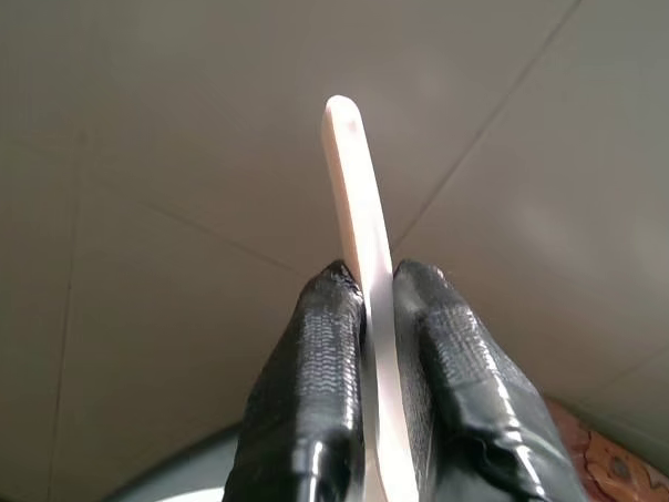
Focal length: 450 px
Between pixel x=479, y=181 and the slim white plastic spoon handle at x=357, y=197, the one that comes first in depth is the slim white plastic spoon handle at x=357, y=197.
The depth of pixel x=271, y=201 is 26.5 cm.
In camera coordinates, pixel x=487, y=385 has a depth of 6.0 cm.
The picture puts pixel x=275, y=358 at a depth of 6.8 cm.
